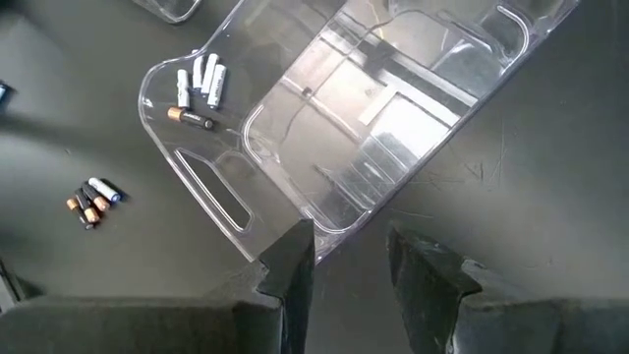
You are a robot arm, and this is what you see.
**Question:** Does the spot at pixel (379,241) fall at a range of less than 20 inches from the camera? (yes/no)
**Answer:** Yes.

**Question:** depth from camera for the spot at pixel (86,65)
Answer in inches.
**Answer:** 15 inches.

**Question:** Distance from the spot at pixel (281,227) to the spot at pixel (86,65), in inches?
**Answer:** 13 inches.

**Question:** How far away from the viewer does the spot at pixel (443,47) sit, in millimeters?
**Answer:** 252 millimeters.

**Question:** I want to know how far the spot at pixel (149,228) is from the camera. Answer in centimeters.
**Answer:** 33 centimeters.

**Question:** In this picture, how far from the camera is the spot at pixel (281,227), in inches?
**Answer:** 11 inches.

